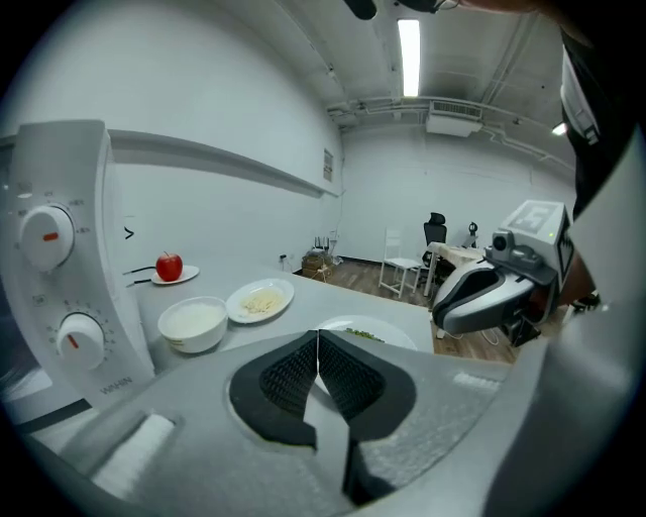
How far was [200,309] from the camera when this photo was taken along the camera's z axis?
19.6 centimetres

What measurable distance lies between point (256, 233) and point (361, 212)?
2.30 m

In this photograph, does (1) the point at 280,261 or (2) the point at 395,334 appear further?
(1) the point at 280,261

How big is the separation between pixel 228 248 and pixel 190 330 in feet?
4.46

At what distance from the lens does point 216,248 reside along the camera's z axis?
3.960 feet

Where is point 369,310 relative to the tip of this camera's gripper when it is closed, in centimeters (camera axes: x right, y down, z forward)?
(9.6, 5.5, 17.7)

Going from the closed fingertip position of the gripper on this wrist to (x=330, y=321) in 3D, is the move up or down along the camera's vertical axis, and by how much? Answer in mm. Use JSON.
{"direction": "down", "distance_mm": 50}

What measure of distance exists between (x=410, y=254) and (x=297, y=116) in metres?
3.07

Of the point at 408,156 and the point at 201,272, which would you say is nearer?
the point at 201,272

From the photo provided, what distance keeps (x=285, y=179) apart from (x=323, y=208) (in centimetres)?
114.6

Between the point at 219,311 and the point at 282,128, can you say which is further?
the point at 282,128

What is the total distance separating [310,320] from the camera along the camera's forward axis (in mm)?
253

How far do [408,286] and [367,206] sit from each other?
1813 mm

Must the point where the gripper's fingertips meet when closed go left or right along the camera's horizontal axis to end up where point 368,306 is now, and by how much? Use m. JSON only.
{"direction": "right", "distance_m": 0.098}

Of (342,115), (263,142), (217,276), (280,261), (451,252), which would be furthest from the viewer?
(342,115)

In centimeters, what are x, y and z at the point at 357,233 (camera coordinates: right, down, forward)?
(85.7, -49.6, 321.8)

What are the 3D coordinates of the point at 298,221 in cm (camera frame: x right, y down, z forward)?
(-29.9, -52.5, 224.1)

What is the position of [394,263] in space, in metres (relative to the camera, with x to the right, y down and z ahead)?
(0.981, 0.083, 1.848)

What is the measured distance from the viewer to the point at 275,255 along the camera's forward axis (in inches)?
76.04

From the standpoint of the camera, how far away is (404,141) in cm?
246.2

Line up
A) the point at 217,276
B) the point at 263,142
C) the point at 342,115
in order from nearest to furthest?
the point at 217,276, the point at 263,142, the point at 342,115

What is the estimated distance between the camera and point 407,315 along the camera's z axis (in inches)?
10.44

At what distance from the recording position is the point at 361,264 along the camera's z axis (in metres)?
3.27

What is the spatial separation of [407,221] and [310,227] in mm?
1929

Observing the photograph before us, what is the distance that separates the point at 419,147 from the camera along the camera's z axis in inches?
93.13

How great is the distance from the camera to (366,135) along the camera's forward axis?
8.998 feet

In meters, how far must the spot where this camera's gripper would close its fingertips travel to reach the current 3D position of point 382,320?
0.17
